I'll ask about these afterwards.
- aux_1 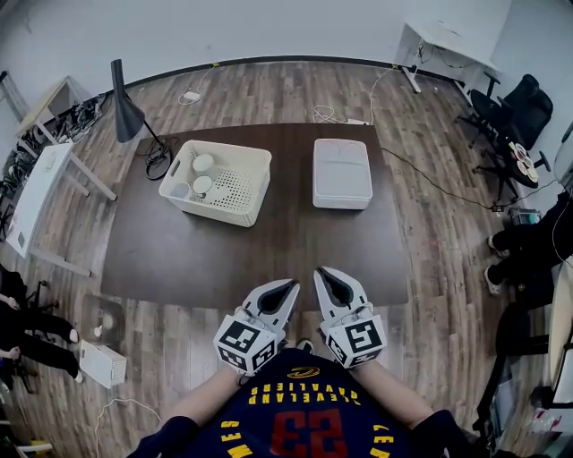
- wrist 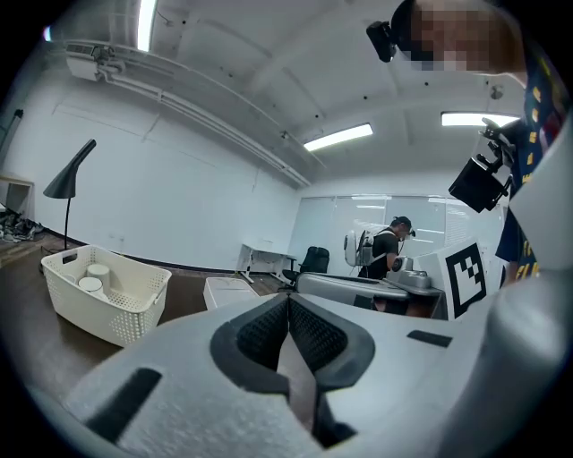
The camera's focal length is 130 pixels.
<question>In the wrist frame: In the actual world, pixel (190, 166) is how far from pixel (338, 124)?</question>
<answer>About 3.06 meters</answer>
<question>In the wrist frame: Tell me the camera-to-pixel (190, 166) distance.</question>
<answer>About 2.12 meters</answer>
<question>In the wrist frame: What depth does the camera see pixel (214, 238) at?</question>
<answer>About 2.61 meters</answer>
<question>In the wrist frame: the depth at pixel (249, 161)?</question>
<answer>About 2.92 meters</answer>
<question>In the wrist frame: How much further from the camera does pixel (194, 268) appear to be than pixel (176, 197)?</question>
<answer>About 0.34 meters</answer>
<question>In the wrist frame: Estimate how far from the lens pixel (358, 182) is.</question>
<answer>About 2.70 meters</answer>
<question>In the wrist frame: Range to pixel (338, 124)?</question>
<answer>About 2.29 meters</answer>
